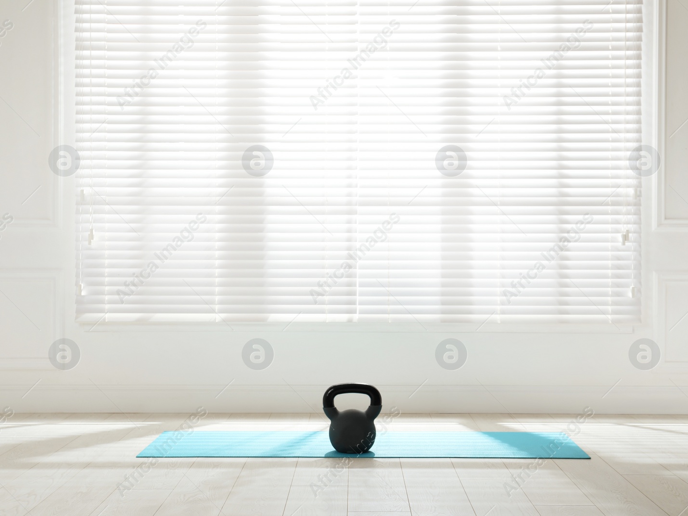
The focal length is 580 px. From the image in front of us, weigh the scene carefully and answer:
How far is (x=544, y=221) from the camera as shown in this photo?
10.4 feet

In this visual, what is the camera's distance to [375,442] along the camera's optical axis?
8.51ft

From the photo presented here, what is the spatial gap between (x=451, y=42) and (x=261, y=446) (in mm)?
2320

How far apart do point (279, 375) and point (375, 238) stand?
92 centimetres

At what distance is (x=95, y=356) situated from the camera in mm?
3210

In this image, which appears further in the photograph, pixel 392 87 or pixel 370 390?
pixel 392 87

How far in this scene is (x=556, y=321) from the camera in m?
3.16

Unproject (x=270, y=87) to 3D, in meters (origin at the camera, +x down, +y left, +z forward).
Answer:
(-0.93, 0.40, 3.16)

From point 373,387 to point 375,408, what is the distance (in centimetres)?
10

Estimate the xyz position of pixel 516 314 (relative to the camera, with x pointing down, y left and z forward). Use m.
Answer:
(0.31, -0.95, 3.17)

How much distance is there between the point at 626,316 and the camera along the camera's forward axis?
10.4 feet

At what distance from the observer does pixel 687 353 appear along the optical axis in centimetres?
316

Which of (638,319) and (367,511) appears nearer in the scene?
(367,511)

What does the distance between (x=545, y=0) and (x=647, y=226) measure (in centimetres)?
137

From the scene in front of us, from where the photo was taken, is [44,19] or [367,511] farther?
[44,19]

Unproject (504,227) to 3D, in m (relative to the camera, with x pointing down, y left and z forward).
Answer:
(-0.17, -0.89, 3.17)

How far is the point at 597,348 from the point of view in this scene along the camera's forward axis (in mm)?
3163

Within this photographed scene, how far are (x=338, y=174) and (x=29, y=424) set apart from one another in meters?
2.03

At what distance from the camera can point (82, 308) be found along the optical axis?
3194 mm

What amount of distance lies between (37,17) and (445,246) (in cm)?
255

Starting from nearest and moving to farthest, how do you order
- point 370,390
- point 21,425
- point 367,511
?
point 367,511 < point 370,390 < point 21,425

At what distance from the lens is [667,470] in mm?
2236

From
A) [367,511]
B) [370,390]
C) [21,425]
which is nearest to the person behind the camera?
[367,511]
